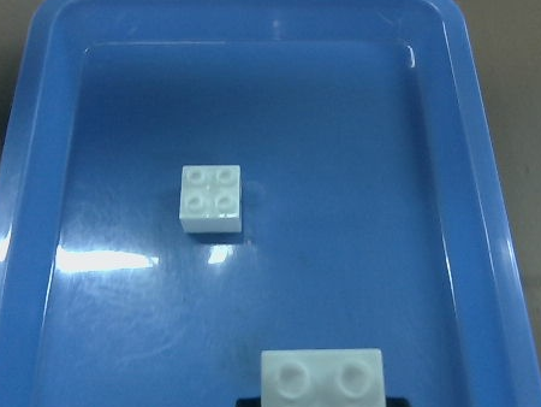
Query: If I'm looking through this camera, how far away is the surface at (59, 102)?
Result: 0.340m
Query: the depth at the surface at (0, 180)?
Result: 0.289m
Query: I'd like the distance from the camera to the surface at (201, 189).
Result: 0.300m
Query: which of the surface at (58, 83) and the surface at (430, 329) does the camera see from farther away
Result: the surface at (58, 83)
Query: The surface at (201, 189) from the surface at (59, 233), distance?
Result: 0.083m
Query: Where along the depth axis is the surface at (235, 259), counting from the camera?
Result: 0.302m
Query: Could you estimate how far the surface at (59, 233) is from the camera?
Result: 0.308m
